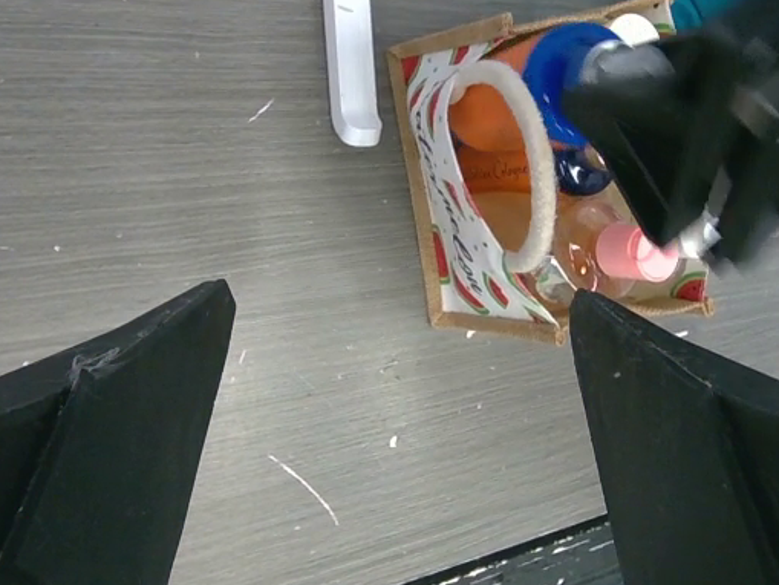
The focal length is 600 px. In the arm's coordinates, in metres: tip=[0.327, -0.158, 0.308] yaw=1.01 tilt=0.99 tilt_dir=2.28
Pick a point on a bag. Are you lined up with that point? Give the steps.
Bag: pixel (475, 279)
Where the gripper would land if lowered straight down: (232, 266)
Offset right in the image ≈ 0.144 m
Offset up in the image ≈ -0.007 m
Image right, in the arm's axes = (cos(yaw), sin(yaw)) = (cos(1.01), sin(1.01)) = (0.532, 0.847)
Image up, in the arm's axes = (-sin(yaw), cos(yaw)) = (-0.847, 0.532)
Move = offset right × image right + offset up × image up = 0.144 × (0.532, 0.847) + (-0.007) × (-0.847, 0.532) = (0.083, 0.118) m
New position = tip + move = (0.327, -0.158) + (0.083, 0.118) = (0.410, -0.040) m
Length of the move = √(0.083² + 0.118²) = 0.144 m
Lined up (within 0.02 m)? 0.144 ≥ 0.02, so no
